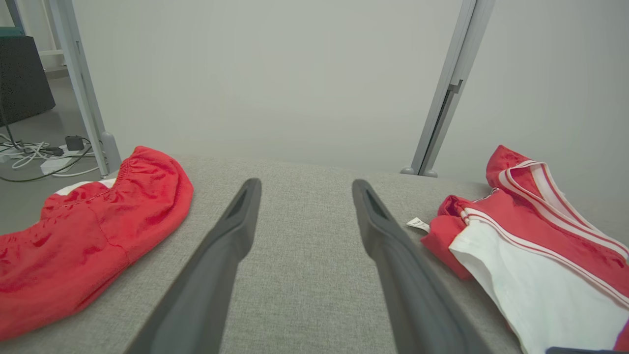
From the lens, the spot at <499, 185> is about 35.1 cm away.
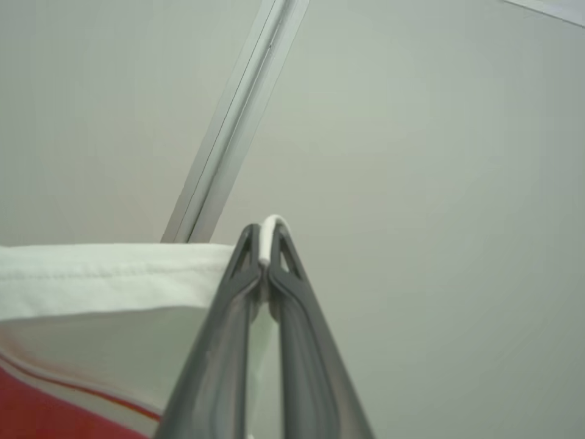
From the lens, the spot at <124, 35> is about 47.6 cm away.
